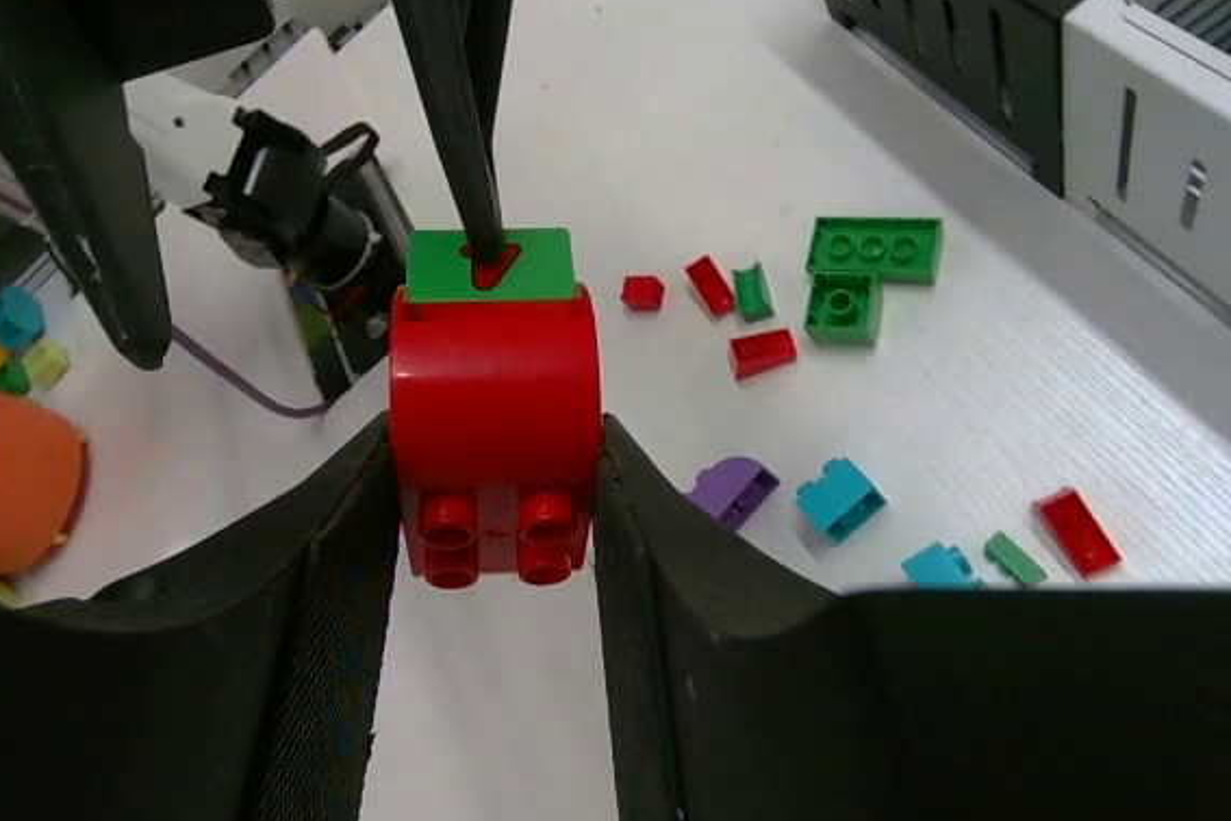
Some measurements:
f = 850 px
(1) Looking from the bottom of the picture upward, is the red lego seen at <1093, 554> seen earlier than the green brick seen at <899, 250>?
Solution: yes
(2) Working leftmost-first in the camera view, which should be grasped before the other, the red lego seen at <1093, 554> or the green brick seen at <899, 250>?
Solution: the green brick
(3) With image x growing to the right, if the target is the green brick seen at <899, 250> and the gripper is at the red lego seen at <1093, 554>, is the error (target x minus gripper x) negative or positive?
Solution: negative
